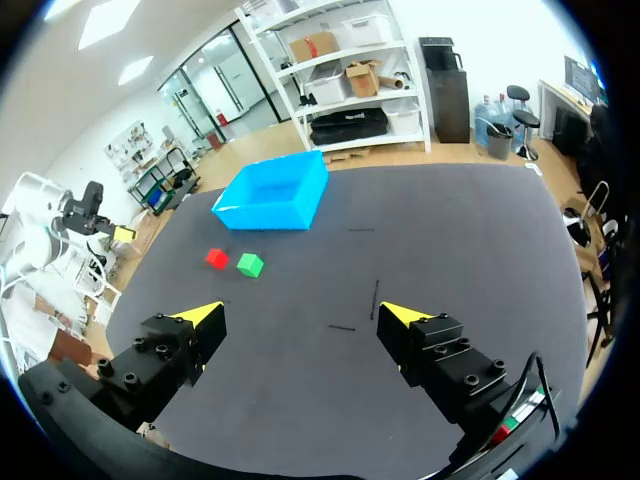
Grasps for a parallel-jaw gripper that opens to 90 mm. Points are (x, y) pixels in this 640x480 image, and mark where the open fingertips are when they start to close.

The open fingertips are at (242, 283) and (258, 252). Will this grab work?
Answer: Yes

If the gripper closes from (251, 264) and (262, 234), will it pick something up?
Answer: No

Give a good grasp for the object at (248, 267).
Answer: [[242, 287], [262, 249]]

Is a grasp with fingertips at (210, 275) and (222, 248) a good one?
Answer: Yes

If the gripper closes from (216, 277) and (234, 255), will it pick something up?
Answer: No

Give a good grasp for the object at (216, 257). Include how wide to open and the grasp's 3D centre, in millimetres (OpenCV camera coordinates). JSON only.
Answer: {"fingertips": [[210, 271], [227, 250]], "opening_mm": 58, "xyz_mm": [-190, 59, 420]}

